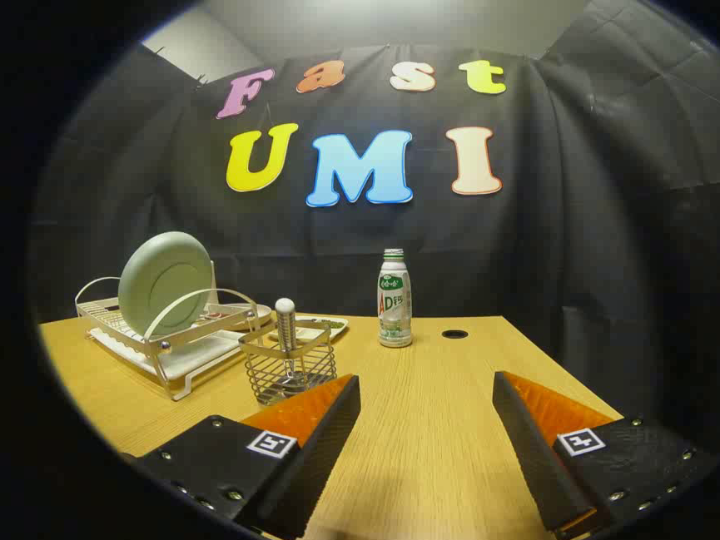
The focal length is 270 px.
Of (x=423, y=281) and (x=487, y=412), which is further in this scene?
(x=423, y=281)

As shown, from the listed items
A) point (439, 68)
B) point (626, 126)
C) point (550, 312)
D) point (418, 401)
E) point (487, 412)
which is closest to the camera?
point (487, 412)

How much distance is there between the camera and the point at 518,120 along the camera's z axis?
0.704 meters

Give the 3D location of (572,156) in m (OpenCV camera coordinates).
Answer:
(0.648, -0.438, 0.605)

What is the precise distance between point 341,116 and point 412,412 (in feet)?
3.339

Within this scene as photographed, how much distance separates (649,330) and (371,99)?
1.217 m

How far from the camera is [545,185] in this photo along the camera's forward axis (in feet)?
2.237

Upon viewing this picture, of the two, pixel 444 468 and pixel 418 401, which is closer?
pixel 444 468

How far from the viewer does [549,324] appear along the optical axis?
685mm

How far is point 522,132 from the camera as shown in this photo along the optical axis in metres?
0.704

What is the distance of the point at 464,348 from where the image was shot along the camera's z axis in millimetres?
431

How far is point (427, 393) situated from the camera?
28.6 cm

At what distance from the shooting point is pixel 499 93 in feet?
2.411

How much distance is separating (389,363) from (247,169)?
924 millimetres

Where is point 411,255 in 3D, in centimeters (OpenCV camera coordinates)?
(15.5, -5.2, 81.6)

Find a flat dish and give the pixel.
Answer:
[319, 324]

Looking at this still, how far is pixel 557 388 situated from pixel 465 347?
0.206 m

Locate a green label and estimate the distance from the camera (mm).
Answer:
[394,299], 468 mm

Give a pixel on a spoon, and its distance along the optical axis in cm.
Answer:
(286, 326), 19.0 cm

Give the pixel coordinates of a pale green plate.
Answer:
(166, 280)

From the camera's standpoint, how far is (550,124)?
656 millimetres

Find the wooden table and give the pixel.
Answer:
(424,452)

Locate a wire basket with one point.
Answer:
(289, 369)
